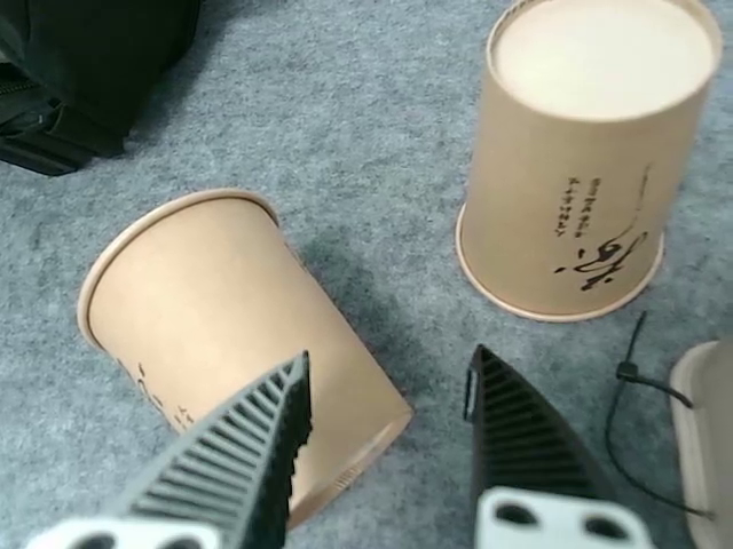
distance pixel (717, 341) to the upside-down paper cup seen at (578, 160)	9.4 centimeters
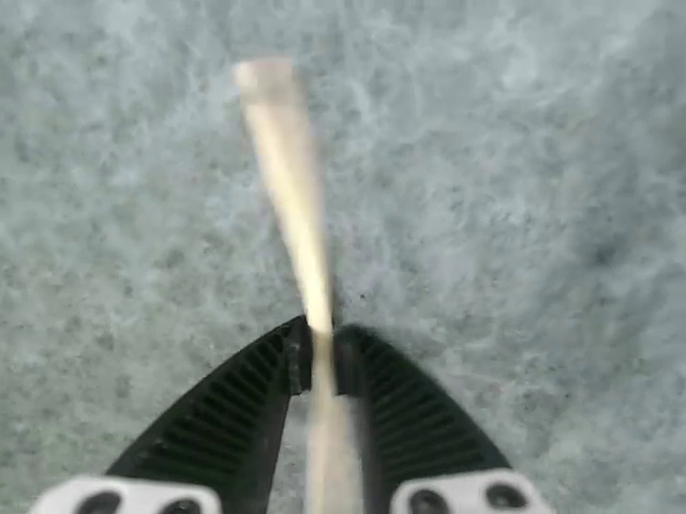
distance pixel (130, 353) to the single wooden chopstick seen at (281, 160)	6.5 centimeters
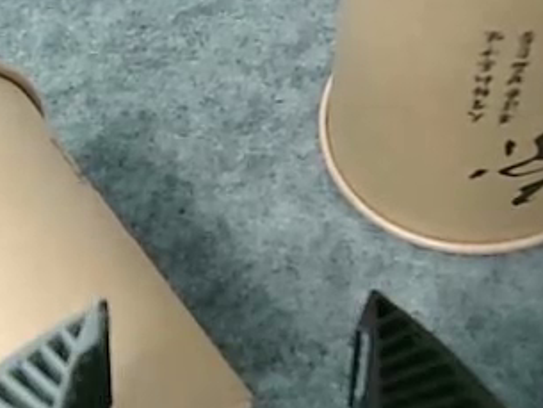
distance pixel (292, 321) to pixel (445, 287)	3.7 centimeters
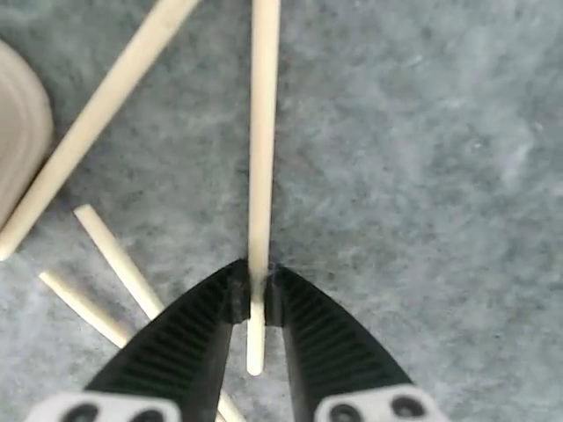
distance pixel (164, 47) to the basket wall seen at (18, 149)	4.8 centimeters
